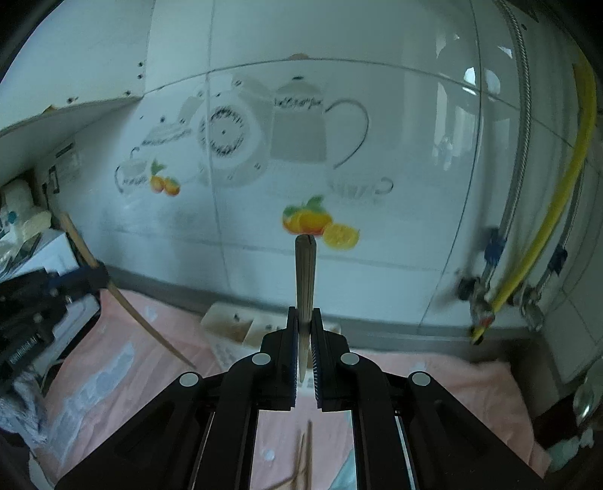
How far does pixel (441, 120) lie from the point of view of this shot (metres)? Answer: The camera is 0.188 metres from pixel (441, 120).
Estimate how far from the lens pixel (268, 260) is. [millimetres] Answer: About 335 millimetres.
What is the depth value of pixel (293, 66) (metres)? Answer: Close to 0.192 metres.
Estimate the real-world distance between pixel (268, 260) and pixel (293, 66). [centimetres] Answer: 26.1 centimetres or so.
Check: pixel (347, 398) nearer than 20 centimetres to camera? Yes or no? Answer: yes
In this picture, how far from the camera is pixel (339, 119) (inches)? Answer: Its depth is about 8.6 inches.
